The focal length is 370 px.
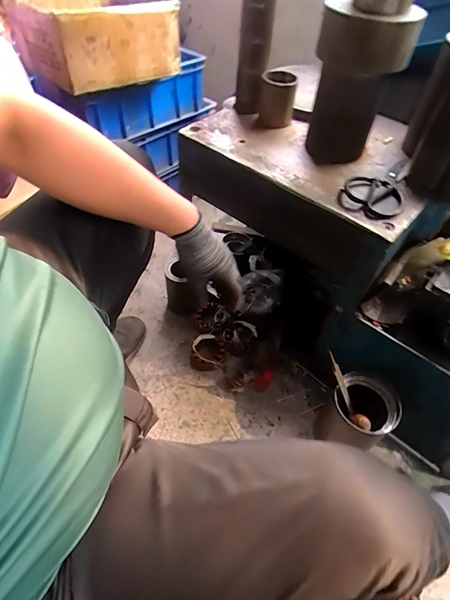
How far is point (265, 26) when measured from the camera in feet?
2.209

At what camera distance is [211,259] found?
57.4 cm

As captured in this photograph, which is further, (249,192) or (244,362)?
(244,362)

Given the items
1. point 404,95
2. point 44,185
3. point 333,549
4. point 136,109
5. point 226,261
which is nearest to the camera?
point 333,549

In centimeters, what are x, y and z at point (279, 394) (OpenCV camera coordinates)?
(12.7, 21.8, 86.2)

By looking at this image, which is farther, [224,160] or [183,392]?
[183,392]

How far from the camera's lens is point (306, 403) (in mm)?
840

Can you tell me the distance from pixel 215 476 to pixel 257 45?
0.723m

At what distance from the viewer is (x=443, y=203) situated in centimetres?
66.7

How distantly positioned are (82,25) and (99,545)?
0.875m

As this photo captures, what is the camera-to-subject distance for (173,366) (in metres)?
0.877

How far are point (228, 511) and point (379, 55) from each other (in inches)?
27.12

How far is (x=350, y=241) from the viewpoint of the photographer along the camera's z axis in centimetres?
61.2

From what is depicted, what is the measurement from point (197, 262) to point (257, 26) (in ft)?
1.533

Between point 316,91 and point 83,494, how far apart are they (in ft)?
2.674

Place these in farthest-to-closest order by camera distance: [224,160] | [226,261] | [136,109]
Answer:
[136,109]
[224,160]
[226,261]

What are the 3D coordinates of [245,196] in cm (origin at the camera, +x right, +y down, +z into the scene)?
(3.9, -19.6, 70.6)

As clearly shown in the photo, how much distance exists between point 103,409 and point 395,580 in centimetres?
27.2

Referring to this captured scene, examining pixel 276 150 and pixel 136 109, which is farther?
pixel 136 109

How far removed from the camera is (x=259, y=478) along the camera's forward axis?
32.3 cm

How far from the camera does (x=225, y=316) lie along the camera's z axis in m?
0.938

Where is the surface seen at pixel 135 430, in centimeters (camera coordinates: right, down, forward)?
(-9.9, 14.4, 41.1)

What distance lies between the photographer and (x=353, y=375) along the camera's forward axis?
719mm
